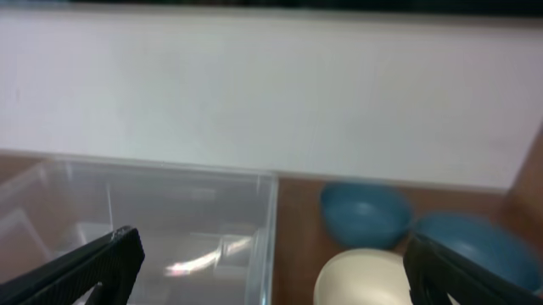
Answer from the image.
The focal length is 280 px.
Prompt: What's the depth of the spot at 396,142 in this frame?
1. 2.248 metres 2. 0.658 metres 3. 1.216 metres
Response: 2

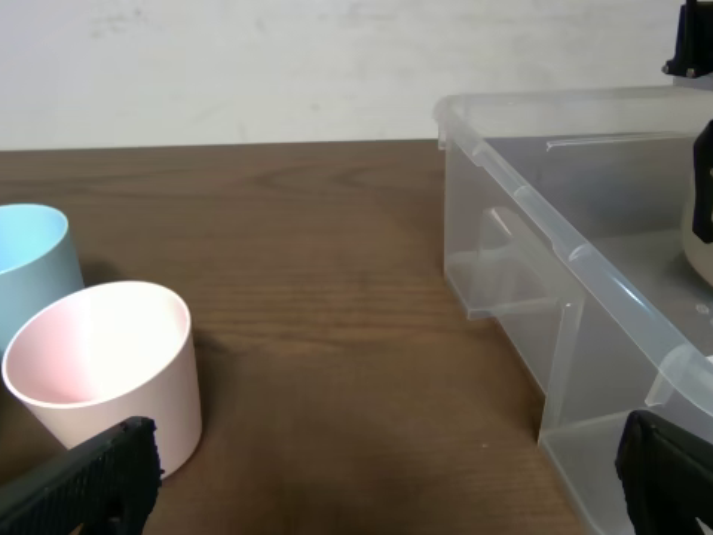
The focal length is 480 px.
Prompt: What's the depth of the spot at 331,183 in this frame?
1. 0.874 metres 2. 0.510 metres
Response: 2

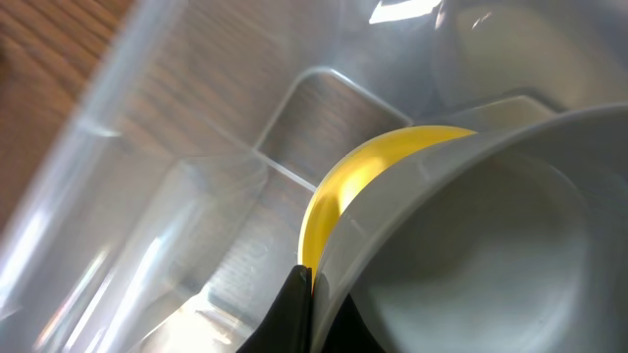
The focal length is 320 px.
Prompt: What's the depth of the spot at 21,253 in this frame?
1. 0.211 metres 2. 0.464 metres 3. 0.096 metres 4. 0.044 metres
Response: 1

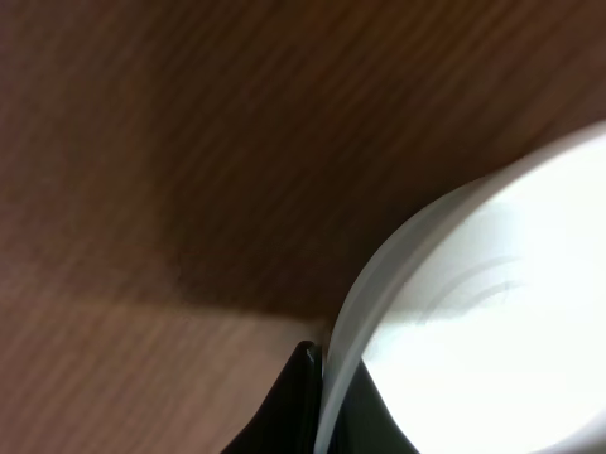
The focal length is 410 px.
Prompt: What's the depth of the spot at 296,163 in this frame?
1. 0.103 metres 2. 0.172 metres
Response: 1

